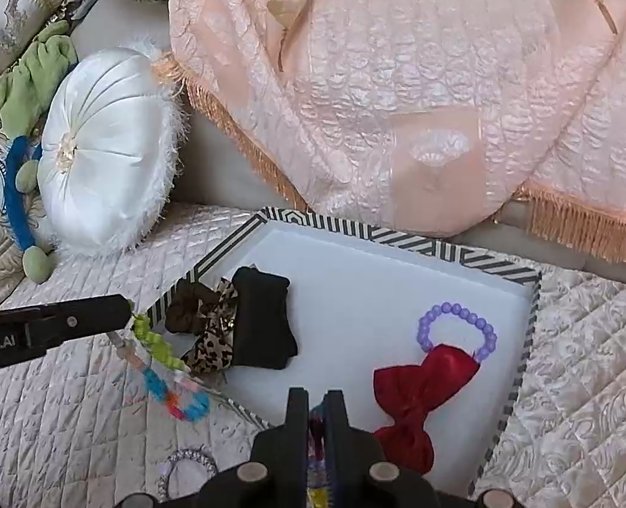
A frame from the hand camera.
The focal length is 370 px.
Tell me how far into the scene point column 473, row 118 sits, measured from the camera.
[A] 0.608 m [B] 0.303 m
B
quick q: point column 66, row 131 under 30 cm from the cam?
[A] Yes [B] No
B
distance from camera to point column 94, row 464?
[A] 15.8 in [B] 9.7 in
B
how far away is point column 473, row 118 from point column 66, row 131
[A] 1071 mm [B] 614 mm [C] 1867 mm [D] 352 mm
B
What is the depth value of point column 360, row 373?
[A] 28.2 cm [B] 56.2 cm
A
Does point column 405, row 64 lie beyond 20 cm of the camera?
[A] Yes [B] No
A
